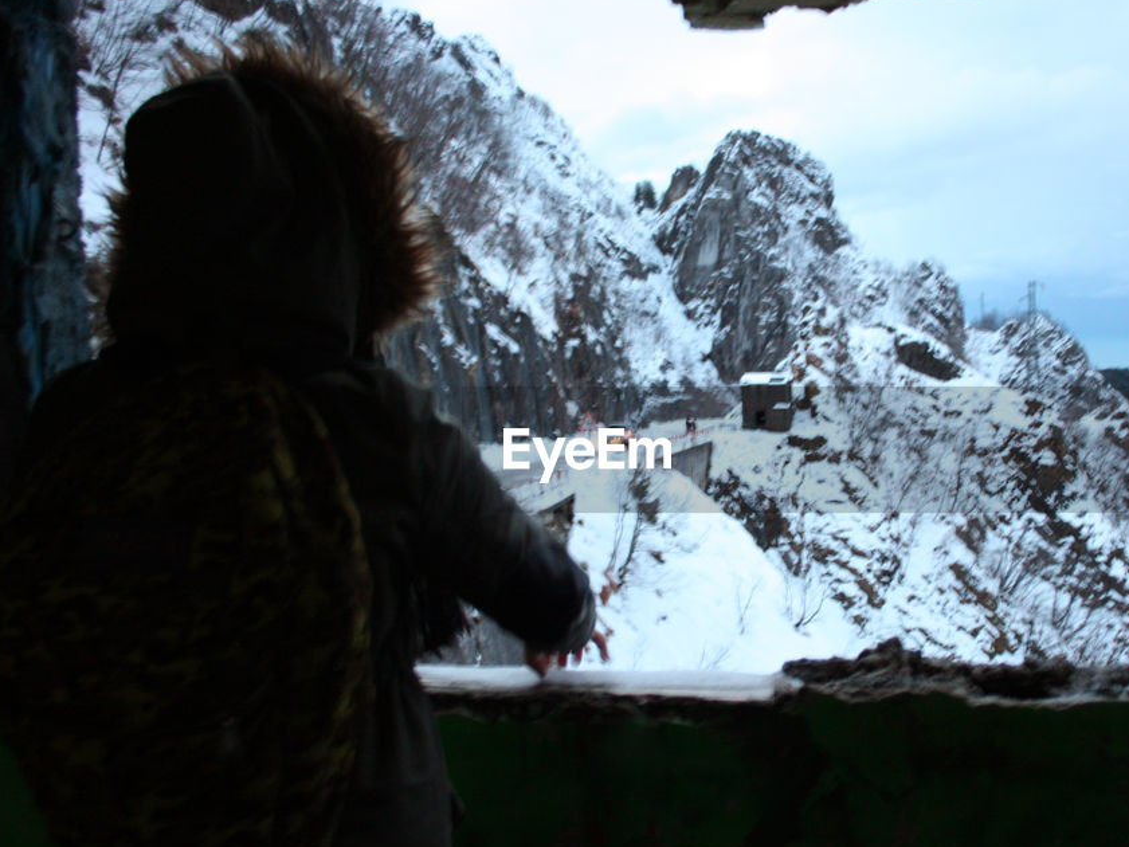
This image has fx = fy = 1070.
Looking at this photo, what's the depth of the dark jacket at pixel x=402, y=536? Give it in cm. roughly 112.2 centimetres
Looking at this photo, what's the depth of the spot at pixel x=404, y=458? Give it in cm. roughly 110.5 centimetres
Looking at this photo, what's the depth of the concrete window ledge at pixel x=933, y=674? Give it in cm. roughly 159.0 centimetres
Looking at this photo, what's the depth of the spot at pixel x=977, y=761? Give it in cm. roughly 148.1 centimetres
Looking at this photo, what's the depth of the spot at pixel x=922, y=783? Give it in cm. roughly 148.7 centimetres
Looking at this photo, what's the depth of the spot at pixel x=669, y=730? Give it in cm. roughly 152.5 centimetres
